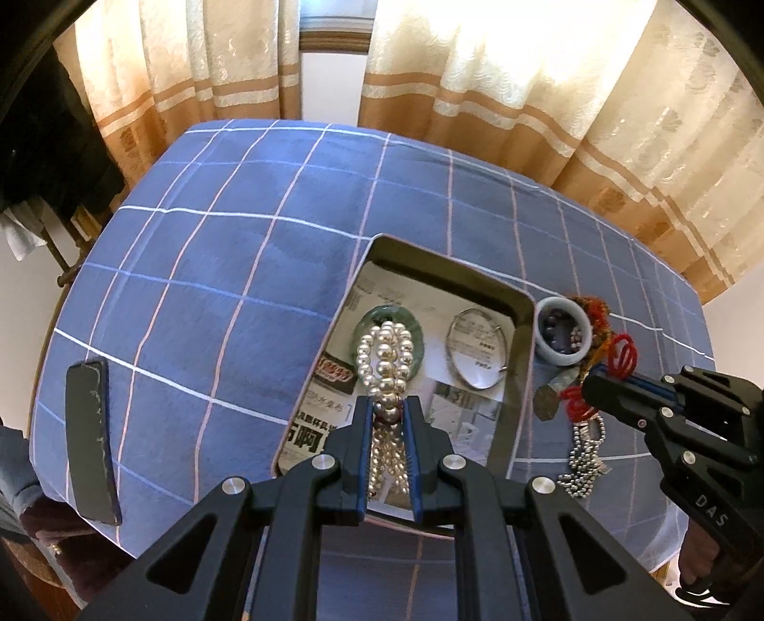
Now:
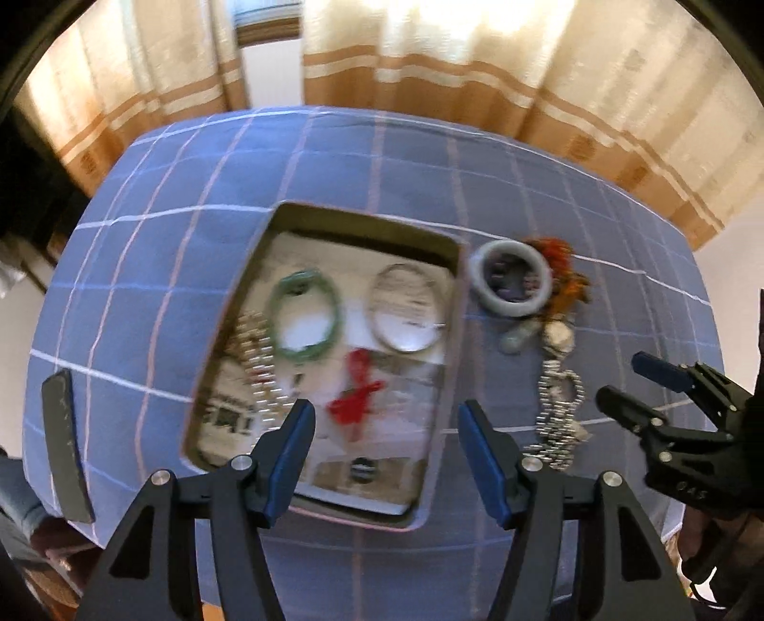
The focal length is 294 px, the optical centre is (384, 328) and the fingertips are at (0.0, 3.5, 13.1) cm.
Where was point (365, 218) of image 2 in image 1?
[451, 263]
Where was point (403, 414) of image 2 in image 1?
[469, 443]
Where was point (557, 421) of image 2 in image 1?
[585, 455]
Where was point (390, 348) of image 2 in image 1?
[466, 385]
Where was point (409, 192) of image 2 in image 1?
[477, 239]
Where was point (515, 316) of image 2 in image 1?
[562, 365]
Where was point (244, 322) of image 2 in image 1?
[333, 346]
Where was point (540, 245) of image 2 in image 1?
[584, 303]
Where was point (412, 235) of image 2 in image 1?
[488, 284]
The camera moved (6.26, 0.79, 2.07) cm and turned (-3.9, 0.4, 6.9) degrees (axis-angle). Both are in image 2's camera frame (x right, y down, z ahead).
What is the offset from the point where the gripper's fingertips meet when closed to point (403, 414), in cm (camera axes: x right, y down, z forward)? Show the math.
In image 1: (469, 443)
Lens distortion: too large to triangulate
Depth ≈ 20.1 cm
Right of the camera = (x - centre x) · depth / focal length = (403 - 384) · 20.1 / 294 = 1.3 cm
Down from the camera = (y - centre y) · depth / focal length = (414 - 328) · 20.1 / 294 = 5.9 cm
From the fingertips = (right, down, depth) - fingertips = (1.3, 5.9, 20.1) - (0.0, 3.5, 13.1) = (1.3, 2.4, 7.0) cm
Would closing now pinch that exact spot? no
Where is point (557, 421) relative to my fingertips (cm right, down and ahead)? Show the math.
In image 1: (585, 455)
Lens distortion: too large to triangulate
Depth ≈ 20.5 cm
Right of the camera ≈ 14.3 cm
Down from the camera ≈ 7.7 cm
From the fingertips = (right, down, depth) - fingertips = (14.3, 7.7, 20.5) - (0.0, 3.5, 13.1) = (14.3, 4.2, 7.4) cm
Would closing now pinch that exact spot? no
